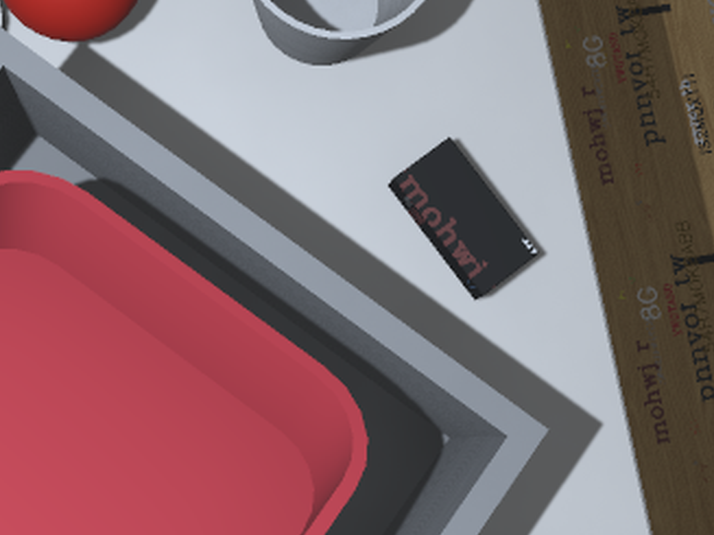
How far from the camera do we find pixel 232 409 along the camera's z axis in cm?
54.6

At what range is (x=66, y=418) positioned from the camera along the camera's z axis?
0.520 m

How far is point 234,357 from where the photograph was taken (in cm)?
53.2

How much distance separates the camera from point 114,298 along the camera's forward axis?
54.8 centimetres

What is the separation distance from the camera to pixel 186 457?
1.733 feet

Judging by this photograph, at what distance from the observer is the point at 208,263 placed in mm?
642

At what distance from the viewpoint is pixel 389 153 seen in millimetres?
662
